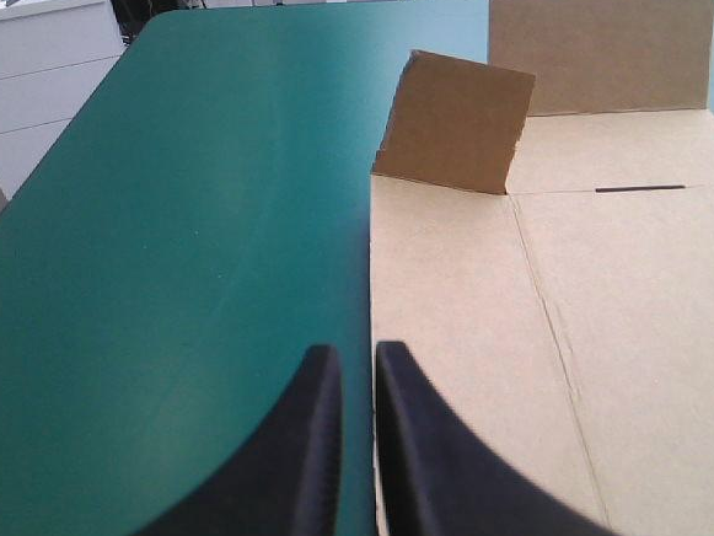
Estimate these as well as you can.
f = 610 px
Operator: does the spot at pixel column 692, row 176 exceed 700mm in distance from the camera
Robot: no
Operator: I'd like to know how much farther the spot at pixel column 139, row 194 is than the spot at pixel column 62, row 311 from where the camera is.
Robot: 83mm
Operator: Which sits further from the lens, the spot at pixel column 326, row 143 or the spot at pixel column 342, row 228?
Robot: the spot at pixel column 326, row 143
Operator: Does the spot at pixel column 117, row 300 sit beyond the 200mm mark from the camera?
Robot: yes
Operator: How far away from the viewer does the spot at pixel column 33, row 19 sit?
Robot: 1370mm
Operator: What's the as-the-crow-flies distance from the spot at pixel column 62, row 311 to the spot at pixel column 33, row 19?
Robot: 1296mm
